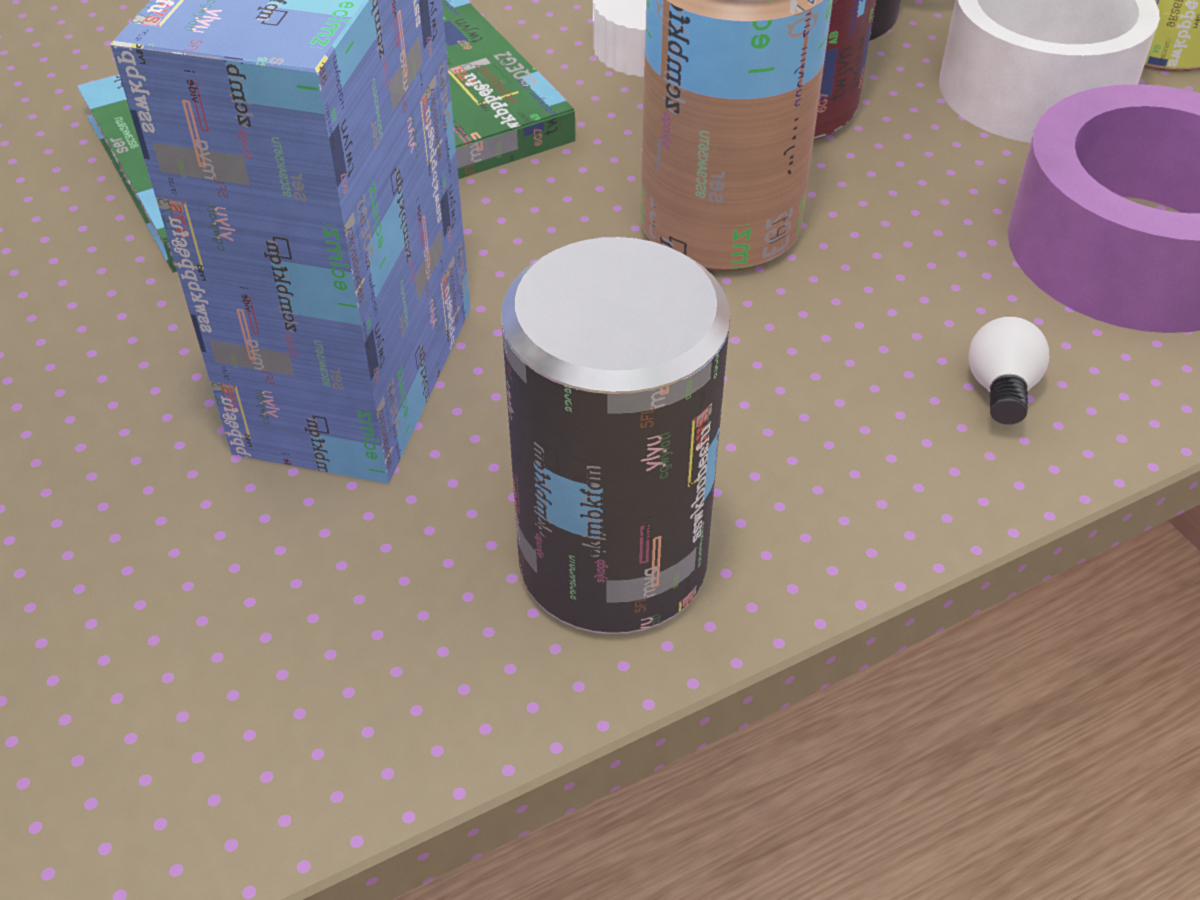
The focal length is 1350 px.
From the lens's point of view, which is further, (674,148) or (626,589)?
(674,148)

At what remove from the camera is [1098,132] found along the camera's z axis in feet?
1.94

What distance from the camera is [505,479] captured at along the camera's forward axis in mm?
504

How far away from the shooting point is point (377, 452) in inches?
19.29

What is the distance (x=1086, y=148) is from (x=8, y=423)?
0.47 metres

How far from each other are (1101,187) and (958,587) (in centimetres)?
18.8

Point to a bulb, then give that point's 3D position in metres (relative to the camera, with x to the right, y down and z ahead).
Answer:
(1008, 365), at (0.155, -0.032, 0.512)

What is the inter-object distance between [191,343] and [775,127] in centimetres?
25.2

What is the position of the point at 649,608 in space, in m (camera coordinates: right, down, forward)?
(0.016, 0.052, 0.445)

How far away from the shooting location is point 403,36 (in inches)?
17.15

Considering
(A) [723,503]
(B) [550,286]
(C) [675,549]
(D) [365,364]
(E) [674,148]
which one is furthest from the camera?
(E) [674,148]

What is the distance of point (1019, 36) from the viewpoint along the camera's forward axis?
62.6 centimetres

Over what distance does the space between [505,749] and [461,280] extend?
8.07 inches

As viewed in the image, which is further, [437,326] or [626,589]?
[437,326]

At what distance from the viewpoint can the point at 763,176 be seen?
21.48 inches

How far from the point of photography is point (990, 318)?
56.5 centimetres

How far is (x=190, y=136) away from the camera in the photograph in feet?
1.32

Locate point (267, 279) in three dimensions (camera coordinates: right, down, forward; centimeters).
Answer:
(-10.8, -5.5, 43.9)
